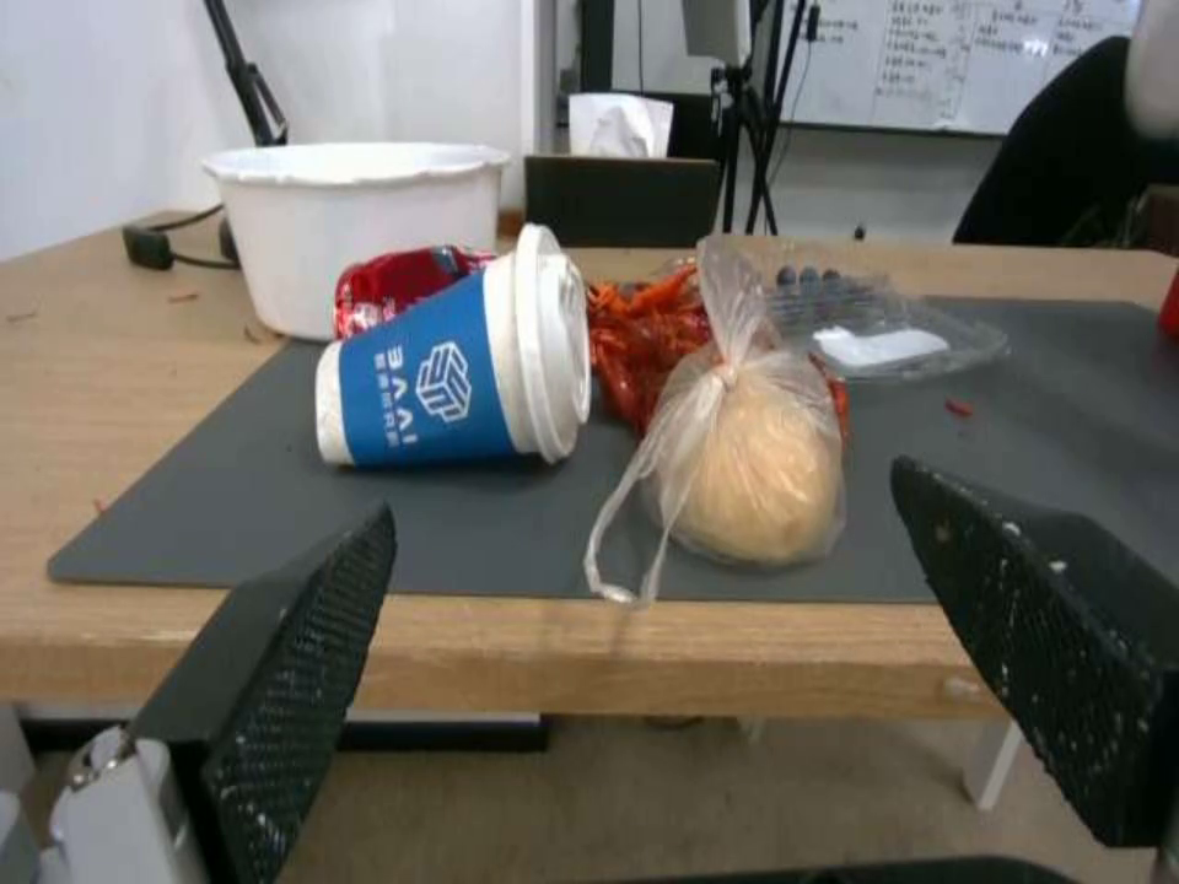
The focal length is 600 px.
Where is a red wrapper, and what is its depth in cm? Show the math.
Position in the image: (382, 286)
Edge pixels: (335, 308), (467, 250)
Apparent size = sqrt((467 - 335)^2 + (308 - 250)^2) = 144 px
Physical size ≈ 8.0 cm
Depth = focal length * physical size / apparent size = 600 * 8.0 / 144 = 33.3 cm
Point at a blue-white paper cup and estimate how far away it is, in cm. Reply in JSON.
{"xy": [477, 376], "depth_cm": 27.2}
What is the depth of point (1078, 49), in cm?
235.1
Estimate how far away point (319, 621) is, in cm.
8.8
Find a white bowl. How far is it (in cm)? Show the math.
Position in the image: (313, 210)
Edge pixels: (236, 243), (494, 238)
Apparent size = sqrt((494 - 236)^2 + (243 - 238)^2) = 258 px
Physical size ≈ 18.1 cm
Depth = focal length * physical size / apparent size = 600 * 18.1 / 258 = 42.1 cm
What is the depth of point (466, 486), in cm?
29.2
